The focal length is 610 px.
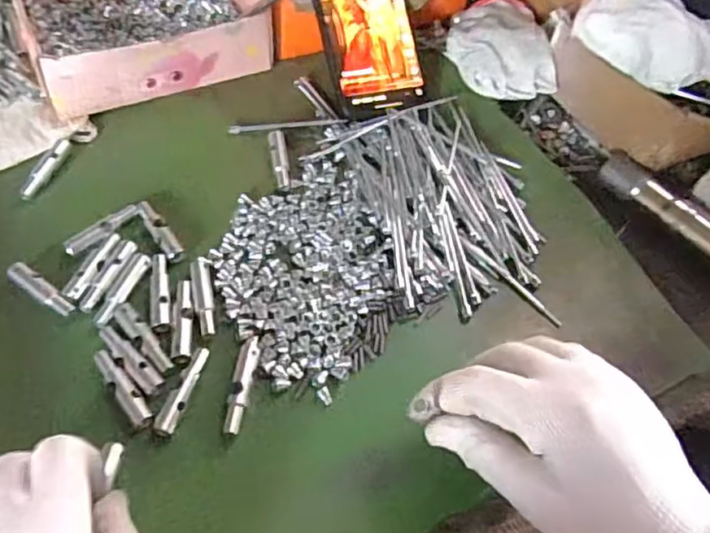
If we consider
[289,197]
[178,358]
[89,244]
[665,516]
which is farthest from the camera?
[289,197]

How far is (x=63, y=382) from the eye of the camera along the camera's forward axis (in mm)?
333

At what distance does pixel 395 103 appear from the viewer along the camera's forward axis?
0.470m

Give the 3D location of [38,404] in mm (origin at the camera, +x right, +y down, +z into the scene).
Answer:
(-172, 74, 327)

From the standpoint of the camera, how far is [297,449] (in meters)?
0.336

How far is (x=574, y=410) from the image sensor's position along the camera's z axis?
25.7cm

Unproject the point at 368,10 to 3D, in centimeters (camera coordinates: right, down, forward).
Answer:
(1.1, -20.2, 46.8)

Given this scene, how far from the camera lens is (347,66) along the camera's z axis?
18.00 inches

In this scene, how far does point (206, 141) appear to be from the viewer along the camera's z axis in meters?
0.454

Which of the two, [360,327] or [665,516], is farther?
[360,327]

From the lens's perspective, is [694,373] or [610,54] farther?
[610,54]

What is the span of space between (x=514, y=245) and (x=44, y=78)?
1.123ft

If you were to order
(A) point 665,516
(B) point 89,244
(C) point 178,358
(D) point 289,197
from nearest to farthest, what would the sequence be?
(A) point 665,516, (C) point 178,358, (B) point 89,244, (D) point 289,197

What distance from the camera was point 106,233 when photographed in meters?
0.385

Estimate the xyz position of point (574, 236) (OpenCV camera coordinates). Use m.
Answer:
(0.151, -0.021, 0.427)

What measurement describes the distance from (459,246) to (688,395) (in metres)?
0.162

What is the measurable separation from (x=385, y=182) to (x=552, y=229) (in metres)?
0.121

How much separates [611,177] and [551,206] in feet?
0.177

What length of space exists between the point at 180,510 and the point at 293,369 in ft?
0.305

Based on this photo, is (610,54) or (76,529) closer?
(76,529)

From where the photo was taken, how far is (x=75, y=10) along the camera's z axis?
48.4 centimetres

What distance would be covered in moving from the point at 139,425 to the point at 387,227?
0.194m

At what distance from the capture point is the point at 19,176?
40.4cm
